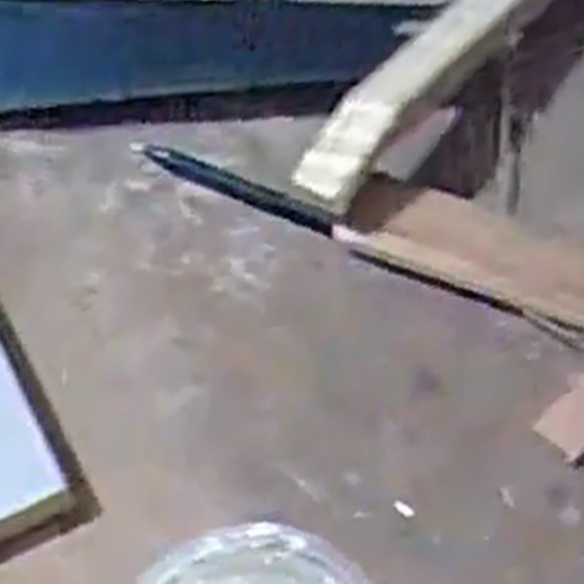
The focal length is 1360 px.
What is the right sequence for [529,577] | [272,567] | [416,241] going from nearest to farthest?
[272,567] → [529,577] → [416,241]

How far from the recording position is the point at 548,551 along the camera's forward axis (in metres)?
0.453

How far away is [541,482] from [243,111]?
0.186m

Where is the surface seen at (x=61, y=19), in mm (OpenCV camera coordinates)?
(-89, -105, 538)

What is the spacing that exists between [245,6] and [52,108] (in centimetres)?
8.5

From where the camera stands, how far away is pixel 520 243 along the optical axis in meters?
0.500

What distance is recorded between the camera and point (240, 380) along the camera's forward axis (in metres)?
0.482

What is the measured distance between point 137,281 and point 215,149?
0.068m

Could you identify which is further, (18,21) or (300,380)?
(18,21)

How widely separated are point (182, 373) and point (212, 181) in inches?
3.18

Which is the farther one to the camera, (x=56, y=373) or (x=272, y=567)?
(x=56, y=373)

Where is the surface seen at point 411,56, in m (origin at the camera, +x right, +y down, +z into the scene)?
(0.042, -0.083, 0.491)

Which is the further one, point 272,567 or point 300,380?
point 300,380

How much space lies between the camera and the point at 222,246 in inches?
20.08

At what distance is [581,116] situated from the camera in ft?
1.702

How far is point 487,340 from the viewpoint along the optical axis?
1.587 feet

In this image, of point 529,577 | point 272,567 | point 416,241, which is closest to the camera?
point 272,567

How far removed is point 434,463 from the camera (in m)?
0.466

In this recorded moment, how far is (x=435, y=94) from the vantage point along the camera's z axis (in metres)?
0.496

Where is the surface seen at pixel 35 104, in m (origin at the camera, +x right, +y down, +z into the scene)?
(-0.099, -0.072, 0.535)

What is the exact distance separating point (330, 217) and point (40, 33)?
0.138 metres

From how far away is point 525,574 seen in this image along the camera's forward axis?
0.449m

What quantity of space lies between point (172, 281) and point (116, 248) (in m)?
0.025
